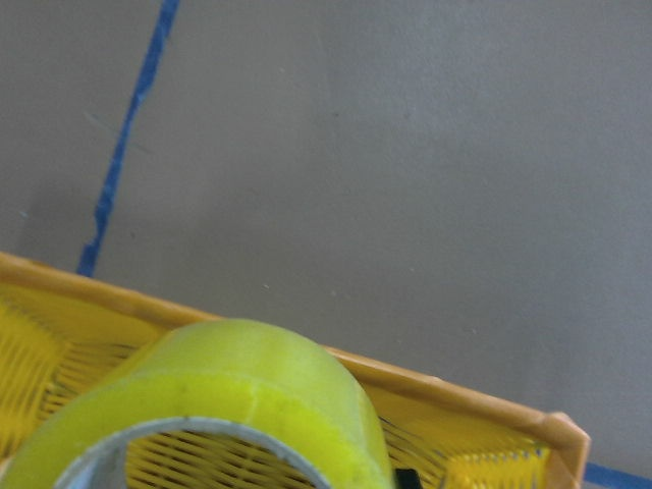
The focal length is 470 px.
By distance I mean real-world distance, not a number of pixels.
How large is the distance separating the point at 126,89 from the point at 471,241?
0.727 ft

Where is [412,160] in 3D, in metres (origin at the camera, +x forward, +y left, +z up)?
(0.272, -0.049, 0.048)

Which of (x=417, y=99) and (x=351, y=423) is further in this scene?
(x=417, y=99)

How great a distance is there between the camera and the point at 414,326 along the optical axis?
26.0cm

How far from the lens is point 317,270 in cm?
26.6

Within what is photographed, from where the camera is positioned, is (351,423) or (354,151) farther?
(354,151)

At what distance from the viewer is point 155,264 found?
0.271 m

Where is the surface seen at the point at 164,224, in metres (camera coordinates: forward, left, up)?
(0.273, 0.094, 0.011)

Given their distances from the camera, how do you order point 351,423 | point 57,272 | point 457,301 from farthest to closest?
1. point 457,301
2. point 57,272
3. point 351,423

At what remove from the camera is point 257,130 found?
0.277 metres

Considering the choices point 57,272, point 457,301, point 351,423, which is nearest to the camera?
point 351,423

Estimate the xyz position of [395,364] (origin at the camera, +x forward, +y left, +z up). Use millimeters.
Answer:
(258, -38, -66)

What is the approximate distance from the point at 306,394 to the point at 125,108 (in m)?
0.236

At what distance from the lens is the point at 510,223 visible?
0.873 ft

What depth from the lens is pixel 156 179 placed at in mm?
276

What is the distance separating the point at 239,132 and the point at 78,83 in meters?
0.104

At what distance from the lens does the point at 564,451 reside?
0.192m

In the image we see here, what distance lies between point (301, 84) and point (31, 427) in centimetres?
24.3

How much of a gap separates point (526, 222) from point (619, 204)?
5.4 centimetres

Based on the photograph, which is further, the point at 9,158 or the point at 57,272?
the point at 9,158

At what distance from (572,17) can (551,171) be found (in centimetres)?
9.4

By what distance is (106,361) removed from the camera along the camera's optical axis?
25.7 centimetres

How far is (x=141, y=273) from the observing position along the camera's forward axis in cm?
27.0
